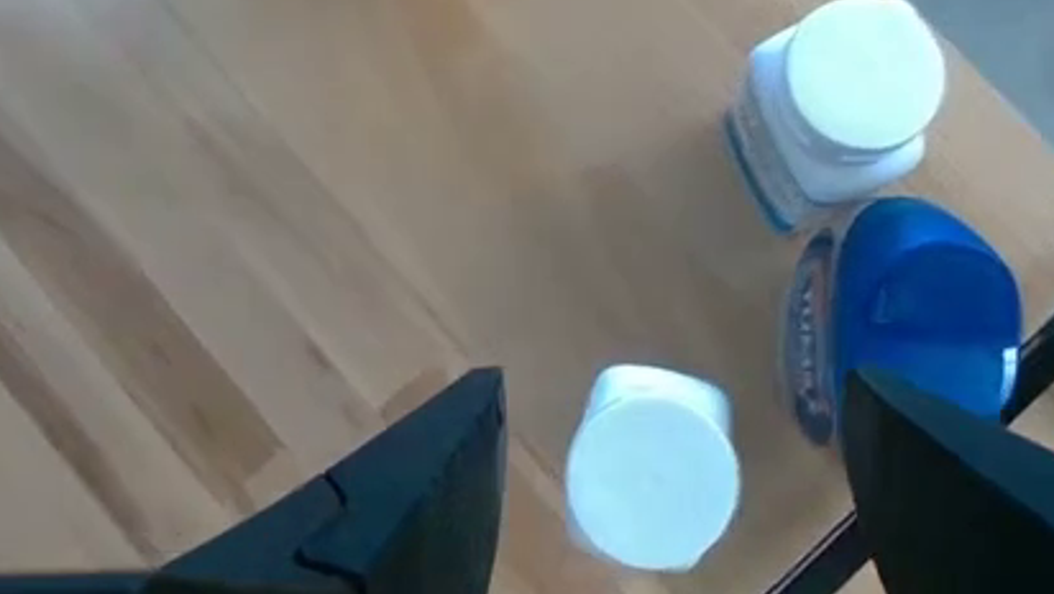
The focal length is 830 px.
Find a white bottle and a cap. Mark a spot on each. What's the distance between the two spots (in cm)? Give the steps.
White bottle: pixel (837, 103), depth ≈ 19.9 cm
Cap: pixel (651, 451), depth ≈ 18.7 cm
Offset across the image ≈ 9.3 cm
Depth offset = 19.9 - 18.7 = 1.2 cm
Distance = sqrt(offset across the image^2 + depth offset^2) = sqrt(9.3^2 + 1.2^2) = 9.4 cm
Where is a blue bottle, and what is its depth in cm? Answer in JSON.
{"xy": [901, 305], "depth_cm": 18.7}
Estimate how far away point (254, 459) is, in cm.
41.7
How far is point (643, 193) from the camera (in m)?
0.28
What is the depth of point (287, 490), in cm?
41.5
